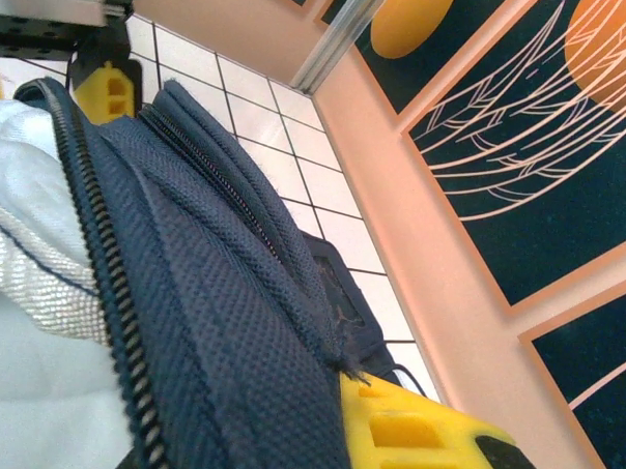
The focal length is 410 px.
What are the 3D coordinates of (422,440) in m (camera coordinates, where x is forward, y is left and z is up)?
(0.064, -0.017, -0.033)

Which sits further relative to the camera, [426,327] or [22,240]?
[426,327]

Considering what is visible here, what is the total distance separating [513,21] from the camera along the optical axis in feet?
1.76

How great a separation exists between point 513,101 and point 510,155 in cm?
7.1

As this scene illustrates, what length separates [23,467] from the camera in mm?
212

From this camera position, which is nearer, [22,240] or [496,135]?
[22,240]

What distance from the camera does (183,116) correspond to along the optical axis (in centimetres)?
9.2

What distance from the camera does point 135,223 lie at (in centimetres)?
6.1

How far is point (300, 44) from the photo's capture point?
0.79m

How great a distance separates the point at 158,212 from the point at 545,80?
1.813ft

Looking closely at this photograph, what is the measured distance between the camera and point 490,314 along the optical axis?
48.8 centimetres

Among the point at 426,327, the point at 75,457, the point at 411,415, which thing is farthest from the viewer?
the point at 426,327

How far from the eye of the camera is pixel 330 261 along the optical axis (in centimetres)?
40.7

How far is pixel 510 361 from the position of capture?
1.512 ft

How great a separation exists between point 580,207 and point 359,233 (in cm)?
27.1

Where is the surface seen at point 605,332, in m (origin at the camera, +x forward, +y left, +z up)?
(0.399, -0.290, -0.097)

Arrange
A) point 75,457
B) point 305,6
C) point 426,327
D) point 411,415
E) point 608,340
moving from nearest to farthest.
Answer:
point 411,415 → point 75,457 → point 608,340 → point 426,327 → point 305,6

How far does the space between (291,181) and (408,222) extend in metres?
0.18

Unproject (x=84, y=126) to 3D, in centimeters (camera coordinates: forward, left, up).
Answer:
(7.6, 4.2, 2.0)

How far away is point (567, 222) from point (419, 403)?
0.46 metres

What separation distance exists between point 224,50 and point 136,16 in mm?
163

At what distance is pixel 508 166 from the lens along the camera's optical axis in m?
0.51

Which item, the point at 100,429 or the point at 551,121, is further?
the point at 551,121
